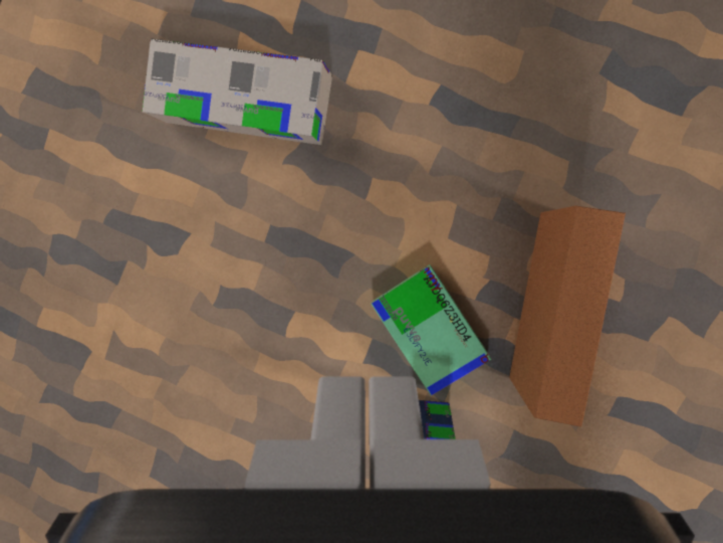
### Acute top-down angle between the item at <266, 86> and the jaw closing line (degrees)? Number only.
9

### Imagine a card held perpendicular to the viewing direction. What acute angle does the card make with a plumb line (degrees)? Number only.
82

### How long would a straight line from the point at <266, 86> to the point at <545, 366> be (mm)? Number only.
359

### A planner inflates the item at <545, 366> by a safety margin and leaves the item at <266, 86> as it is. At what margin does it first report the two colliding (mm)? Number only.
237

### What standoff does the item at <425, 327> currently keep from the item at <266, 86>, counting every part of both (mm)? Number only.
168

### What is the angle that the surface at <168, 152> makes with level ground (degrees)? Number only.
0

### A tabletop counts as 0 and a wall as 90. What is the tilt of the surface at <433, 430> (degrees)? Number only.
90

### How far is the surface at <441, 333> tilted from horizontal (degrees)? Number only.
0

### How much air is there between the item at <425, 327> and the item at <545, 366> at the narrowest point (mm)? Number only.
26

